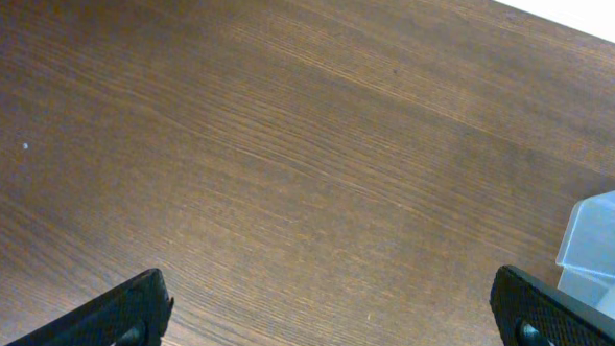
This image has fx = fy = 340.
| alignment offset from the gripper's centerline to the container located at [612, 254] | right by 25 cm, down by 13 cm |
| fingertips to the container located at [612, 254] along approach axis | 17 cm |
